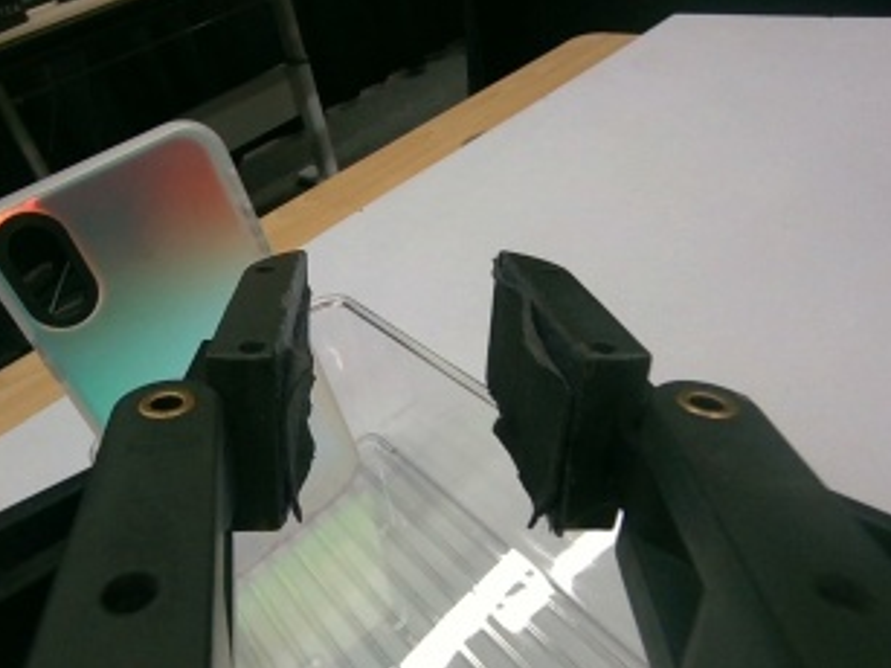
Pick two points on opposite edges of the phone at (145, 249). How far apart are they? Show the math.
Actual span ≈ 7.4 cm
Edges: (25, 331), (243, 183)
Span in the image = √((243 - 25)² + (331 - 183)²) = 263 px
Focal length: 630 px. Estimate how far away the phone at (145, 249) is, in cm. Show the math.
Depth = focal length · actual span / span in the image = 630 · 7.4 / 263 = 17.7 cm
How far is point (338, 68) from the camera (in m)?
2.33
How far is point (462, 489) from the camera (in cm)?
23.9
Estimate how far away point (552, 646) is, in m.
0.19
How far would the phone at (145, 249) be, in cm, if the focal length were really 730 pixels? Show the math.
Depth = focal length · actual span / span in the image = 730 · 7.4 / 263 = 20.5 cm
